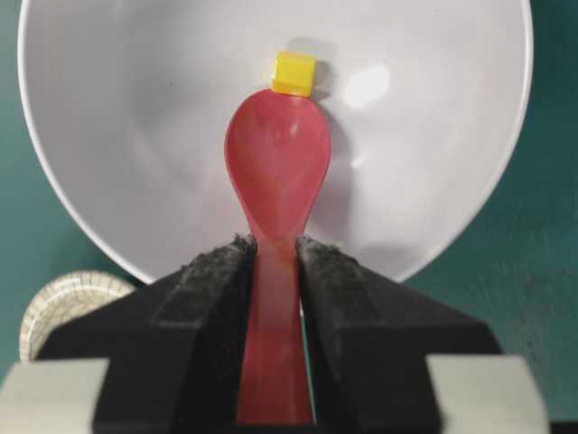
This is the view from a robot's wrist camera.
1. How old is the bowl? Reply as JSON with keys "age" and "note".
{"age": null, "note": "The photo can't show how old the bowl is."}
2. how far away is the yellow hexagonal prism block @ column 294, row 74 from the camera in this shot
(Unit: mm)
209
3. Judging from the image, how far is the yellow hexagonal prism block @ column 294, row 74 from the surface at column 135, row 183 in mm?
68
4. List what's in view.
Red spoon, white bowl, yellow block, black gripper, round beige object, green surface
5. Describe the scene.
A black gripper holds a red spoon over a white bowl on a dark green surface. A small yellow block is in the bowl, at the tip of the spoon. Part of a round, beige, ridged object shows at the lower left.
